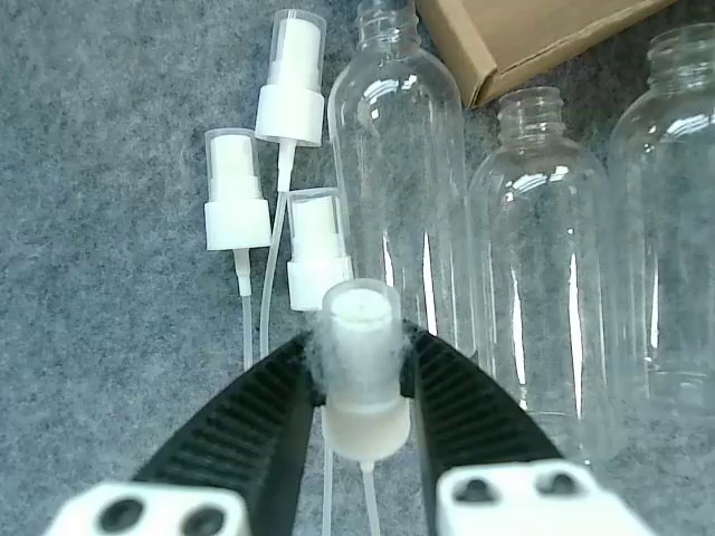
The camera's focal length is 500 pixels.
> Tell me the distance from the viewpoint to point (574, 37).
That's 0.136 m.
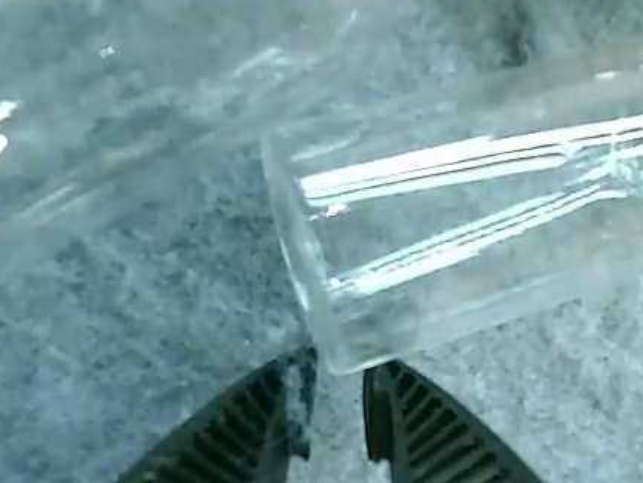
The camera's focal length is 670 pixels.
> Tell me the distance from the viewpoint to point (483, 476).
That's 0.091 m.
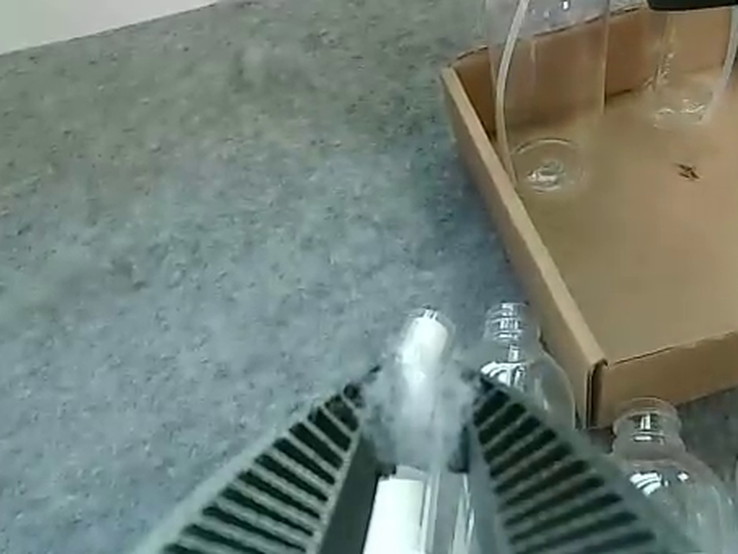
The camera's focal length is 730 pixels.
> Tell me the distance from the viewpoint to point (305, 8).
That's 0.421 m.
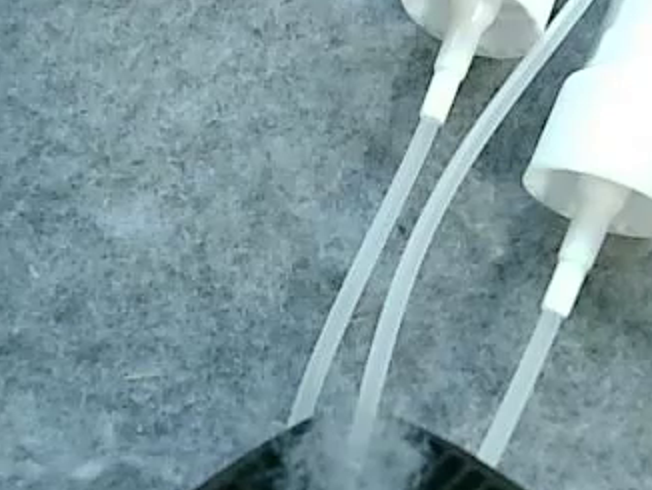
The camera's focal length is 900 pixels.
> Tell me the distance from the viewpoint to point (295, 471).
That's 0.120 m.
